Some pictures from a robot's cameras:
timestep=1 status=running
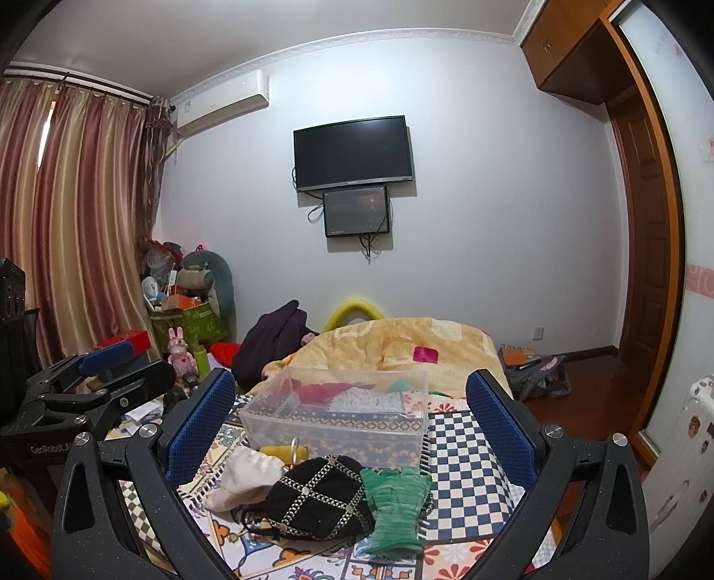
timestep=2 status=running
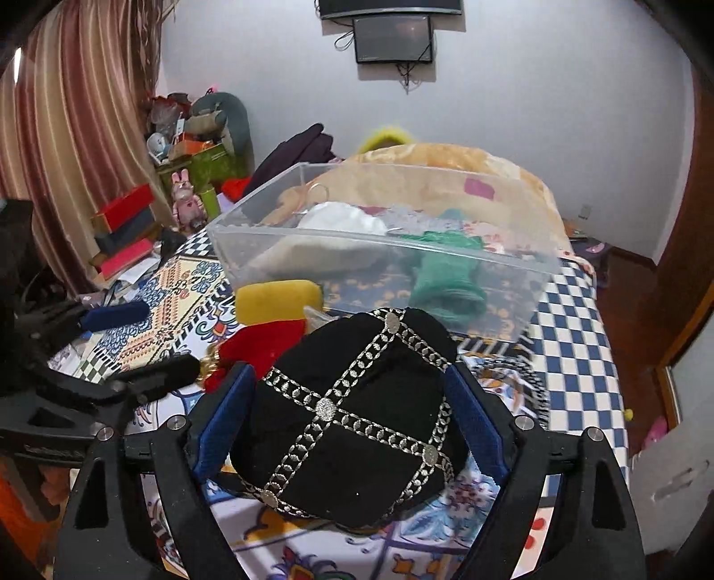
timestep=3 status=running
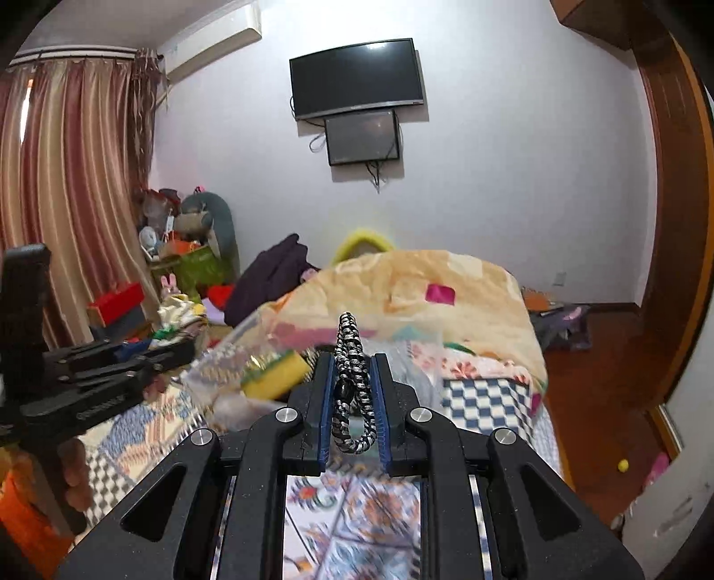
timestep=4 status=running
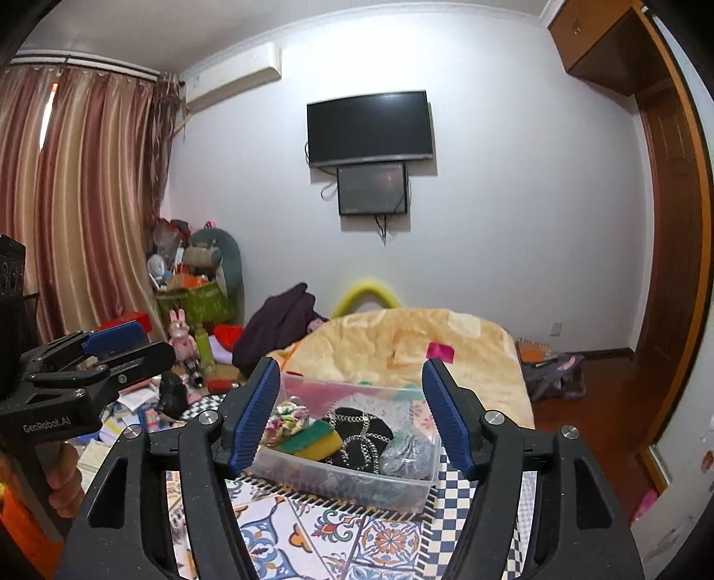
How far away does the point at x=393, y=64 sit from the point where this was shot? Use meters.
1.27

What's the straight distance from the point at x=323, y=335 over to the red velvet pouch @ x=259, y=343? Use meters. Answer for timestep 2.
0.06

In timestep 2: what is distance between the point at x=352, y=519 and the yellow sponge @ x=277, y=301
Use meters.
0.14

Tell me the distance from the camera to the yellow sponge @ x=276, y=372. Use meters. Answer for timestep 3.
0.24

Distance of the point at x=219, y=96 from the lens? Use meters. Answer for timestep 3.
1.41

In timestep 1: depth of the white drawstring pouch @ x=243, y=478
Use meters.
0.24

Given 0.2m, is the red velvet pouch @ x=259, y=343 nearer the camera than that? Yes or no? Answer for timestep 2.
Yes.

